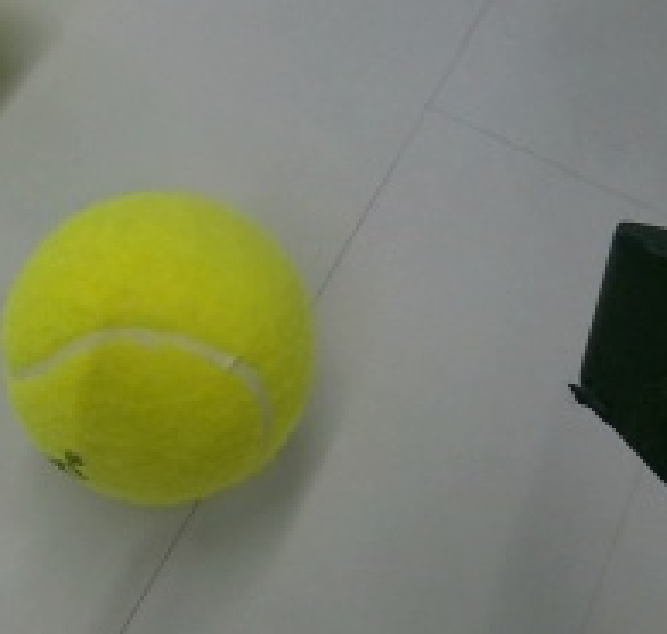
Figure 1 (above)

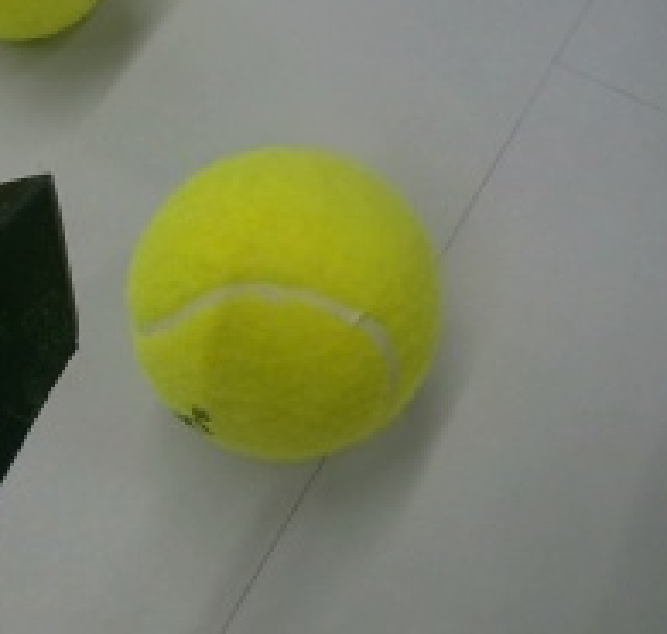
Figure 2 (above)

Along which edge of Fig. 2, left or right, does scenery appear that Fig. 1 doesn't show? left
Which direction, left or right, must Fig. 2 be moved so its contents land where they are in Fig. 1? left
